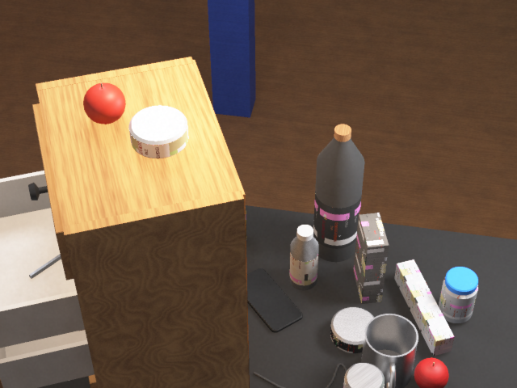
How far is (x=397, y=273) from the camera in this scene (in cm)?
190.8

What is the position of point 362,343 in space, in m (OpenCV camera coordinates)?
(0.187, 0.269, 1.791)

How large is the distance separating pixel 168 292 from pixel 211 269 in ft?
0.241

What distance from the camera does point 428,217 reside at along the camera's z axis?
125.55 inches

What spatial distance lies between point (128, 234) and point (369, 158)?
209.4cm

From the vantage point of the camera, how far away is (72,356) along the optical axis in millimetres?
1573

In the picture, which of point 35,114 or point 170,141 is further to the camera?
point 35,114

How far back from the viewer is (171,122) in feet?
4.746

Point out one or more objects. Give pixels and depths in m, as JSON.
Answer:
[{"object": "can", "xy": [350, 329], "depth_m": 1.809}]

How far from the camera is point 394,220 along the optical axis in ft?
10.442

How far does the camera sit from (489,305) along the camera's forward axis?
6.198 ft

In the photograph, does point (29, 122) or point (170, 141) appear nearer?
point (170, 141)

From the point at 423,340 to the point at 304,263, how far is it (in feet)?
0.854

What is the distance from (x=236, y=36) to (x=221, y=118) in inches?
14.03

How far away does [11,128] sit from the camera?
3.501 metres

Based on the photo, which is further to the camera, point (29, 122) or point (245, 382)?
point (29, 122)

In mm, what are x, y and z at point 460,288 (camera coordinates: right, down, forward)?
(362, 171, 1791)

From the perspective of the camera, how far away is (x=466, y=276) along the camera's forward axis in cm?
181.2
